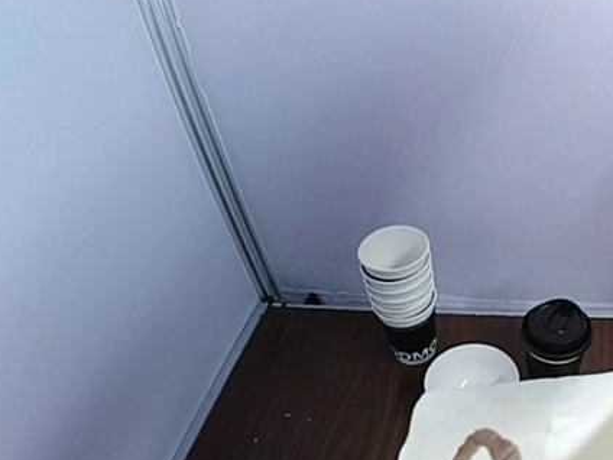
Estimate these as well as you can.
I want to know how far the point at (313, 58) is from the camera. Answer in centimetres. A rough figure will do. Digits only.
64

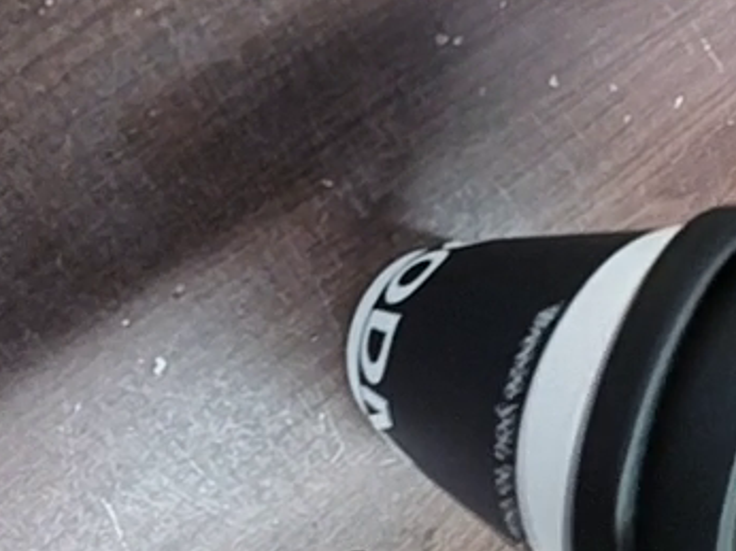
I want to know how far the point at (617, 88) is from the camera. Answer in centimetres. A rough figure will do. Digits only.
24

